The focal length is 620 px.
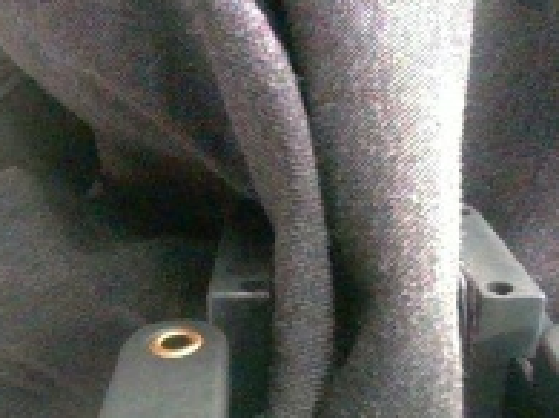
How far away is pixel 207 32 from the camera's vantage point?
0.079 metres

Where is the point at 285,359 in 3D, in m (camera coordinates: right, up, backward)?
(0.001, -0.019, -0.077)

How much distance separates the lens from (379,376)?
74mm

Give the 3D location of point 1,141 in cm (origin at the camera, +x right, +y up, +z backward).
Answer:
(-7.2, 1.7, -16.2)

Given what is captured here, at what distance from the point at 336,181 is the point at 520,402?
0.121ft

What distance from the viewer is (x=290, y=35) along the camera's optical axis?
80mm

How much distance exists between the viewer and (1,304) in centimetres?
12.6

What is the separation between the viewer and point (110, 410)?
65 mm

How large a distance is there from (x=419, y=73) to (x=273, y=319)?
0.036 meters

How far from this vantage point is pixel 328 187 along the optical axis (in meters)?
0.078

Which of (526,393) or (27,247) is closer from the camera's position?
(526,393)

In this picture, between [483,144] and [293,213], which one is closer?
[293,213]

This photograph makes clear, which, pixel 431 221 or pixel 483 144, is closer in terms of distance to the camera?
pixel 431 221

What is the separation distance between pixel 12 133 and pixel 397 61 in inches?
4.71

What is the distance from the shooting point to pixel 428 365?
0.240 feet

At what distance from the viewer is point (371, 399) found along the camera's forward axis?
0.245ft

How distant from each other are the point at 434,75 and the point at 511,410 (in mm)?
45

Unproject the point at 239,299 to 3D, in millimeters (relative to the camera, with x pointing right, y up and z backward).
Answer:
(-5, -12, -83)

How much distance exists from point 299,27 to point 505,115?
8.6 centimetres

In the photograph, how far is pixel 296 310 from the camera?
0.077 meters

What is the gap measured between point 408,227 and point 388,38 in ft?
0.076
